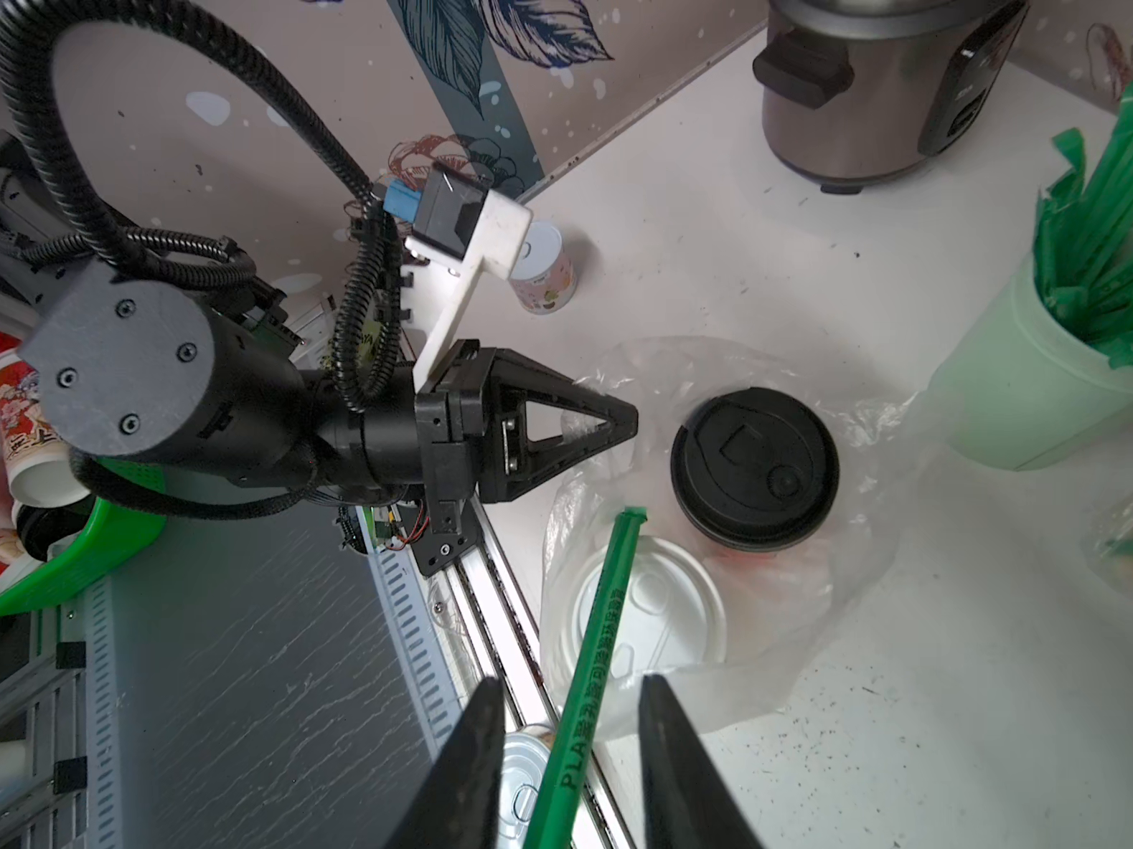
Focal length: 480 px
the black lid located at (x=753, y=458) vs the white lid located at (x=538, y=255) closest = black lid
width of the black lid located at (x=753, y=458) (metres) = 0.087
